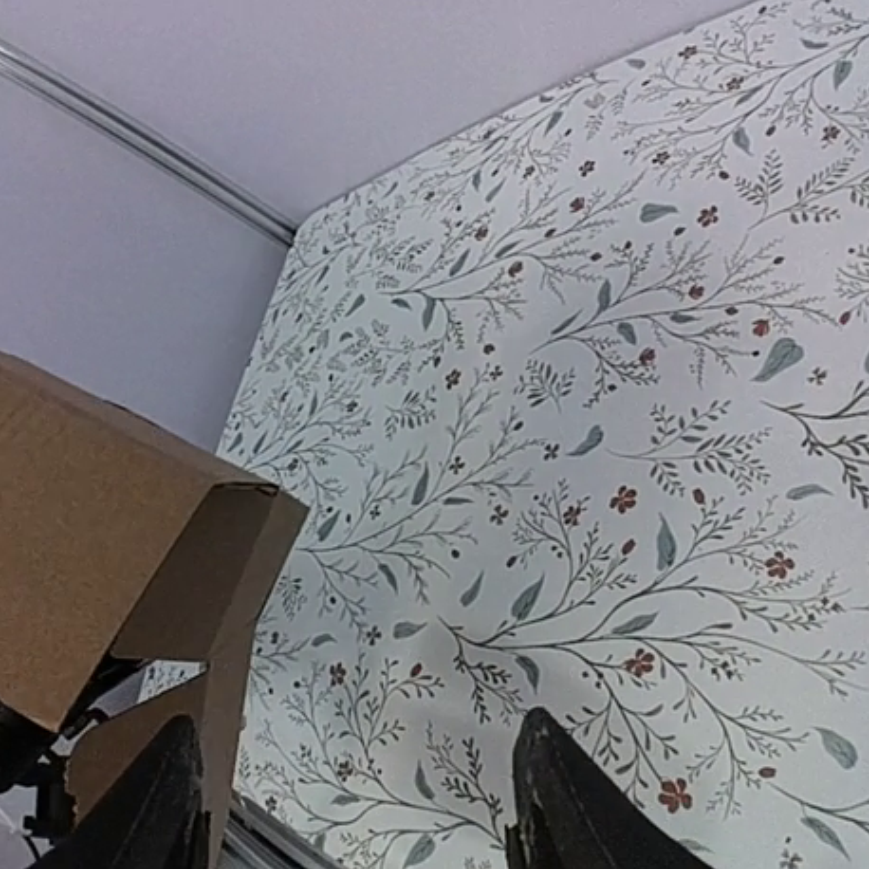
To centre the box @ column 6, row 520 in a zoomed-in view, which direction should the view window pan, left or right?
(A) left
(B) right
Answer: (A) left
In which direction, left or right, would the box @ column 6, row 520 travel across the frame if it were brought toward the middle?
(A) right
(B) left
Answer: (A) right
